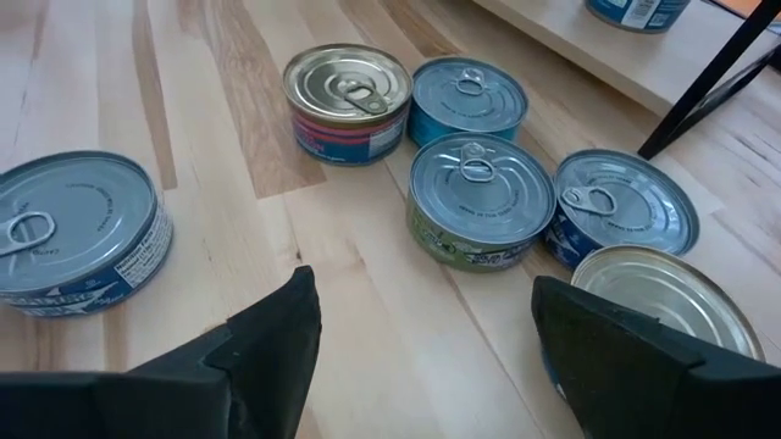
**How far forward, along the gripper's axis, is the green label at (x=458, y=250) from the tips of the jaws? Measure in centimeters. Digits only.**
10.0

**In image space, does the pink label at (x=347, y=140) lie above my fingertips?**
Yes

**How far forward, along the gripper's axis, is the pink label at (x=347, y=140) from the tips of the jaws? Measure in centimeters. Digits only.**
15.6

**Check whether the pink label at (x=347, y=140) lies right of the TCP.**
No

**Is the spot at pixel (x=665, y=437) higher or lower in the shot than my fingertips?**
Lower

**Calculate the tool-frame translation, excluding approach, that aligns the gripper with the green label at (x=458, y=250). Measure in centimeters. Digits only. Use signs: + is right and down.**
2.2, 3.4

